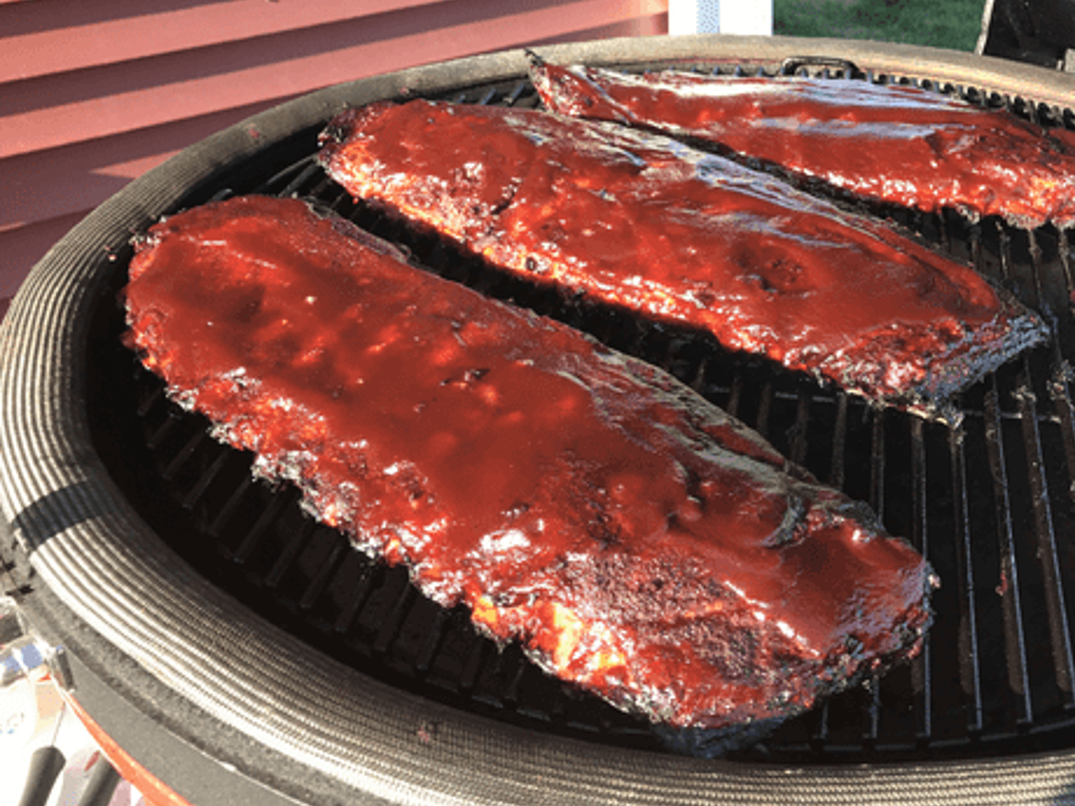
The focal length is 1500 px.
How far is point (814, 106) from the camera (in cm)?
89.1
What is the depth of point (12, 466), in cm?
61.5
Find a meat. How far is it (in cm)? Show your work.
Position in the image: (524, 470)
Endpoints: (139, 253), (882, 666)
Size in pixels = sqrt((882 - 139)**2 + (666 - 253)**2) = 850 px
Actual size ~ 35.1 cm
Distance from the camera = focal length * actual size / size in pixels = 1500 * 35.1 / 850 = 61.9 cm
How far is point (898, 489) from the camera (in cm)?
68.5
